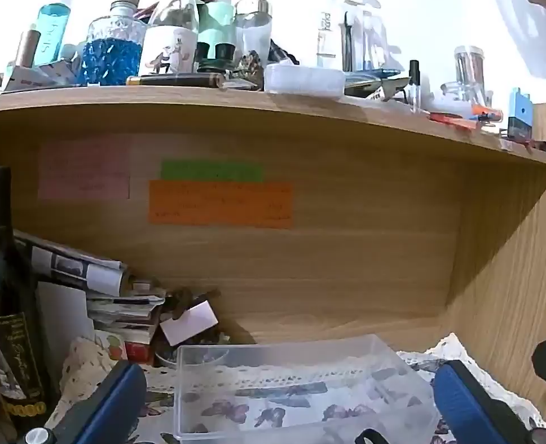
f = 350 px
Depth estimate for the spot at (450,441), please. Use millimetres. Estimated at 300 mm.
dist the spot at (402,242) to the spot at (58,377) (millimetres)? About 563 mm.
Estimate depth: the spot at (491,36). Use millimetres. I'd say 510 mm.
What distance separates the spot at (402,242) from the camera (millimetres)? Around 566 mm.
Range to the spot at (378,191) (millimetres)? 543 mm.
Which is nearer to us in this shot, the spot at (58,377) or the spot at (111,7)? I'd say the spot at (111,7).
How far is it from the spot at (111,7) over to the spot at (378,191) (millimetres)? Around 461 mm, point to point.
